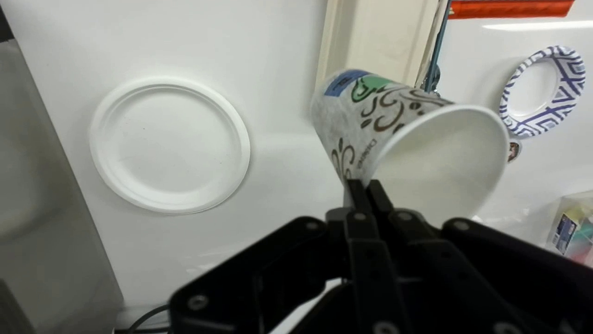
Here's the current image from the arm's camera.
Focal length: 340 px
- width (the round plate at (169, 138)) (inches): 8.9
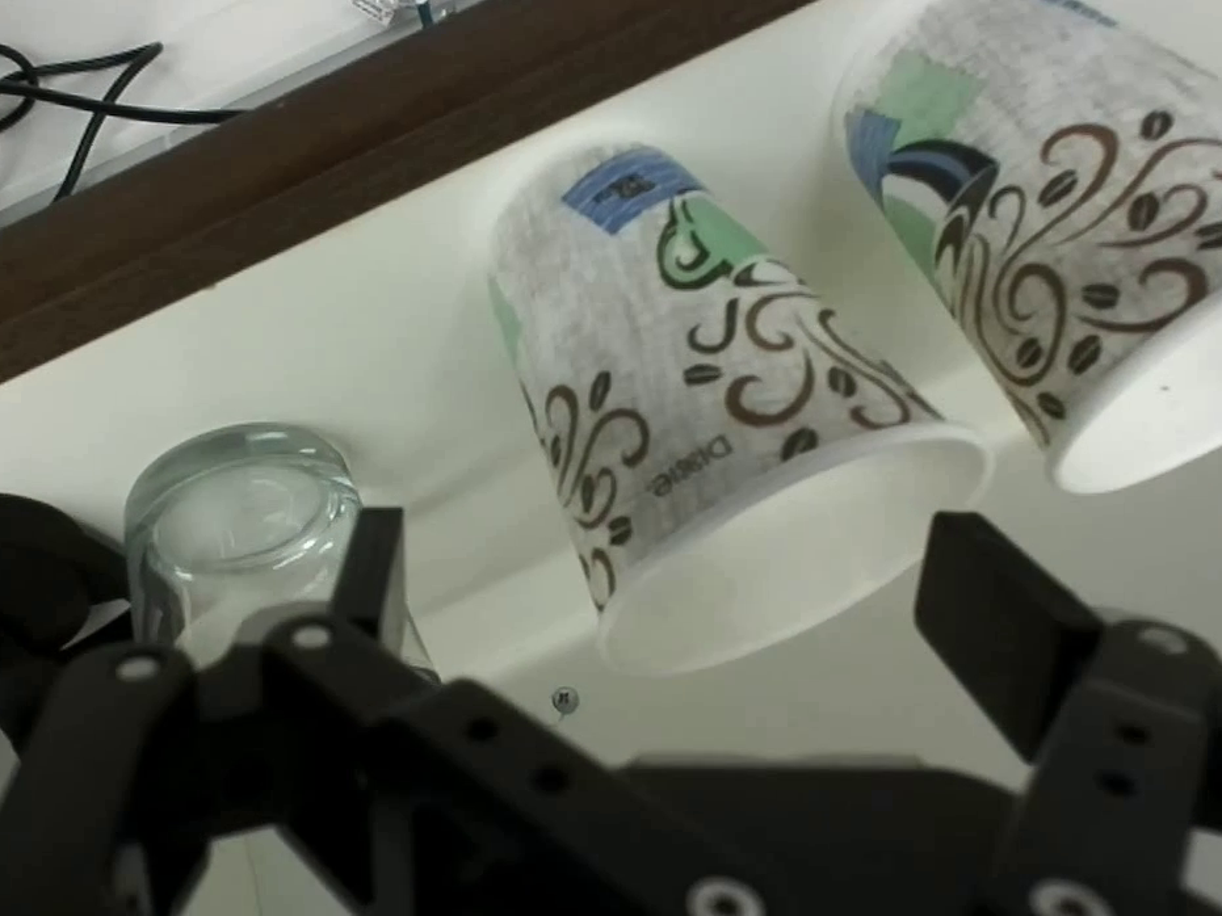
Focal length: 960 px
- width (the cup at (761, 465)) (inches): 2.8
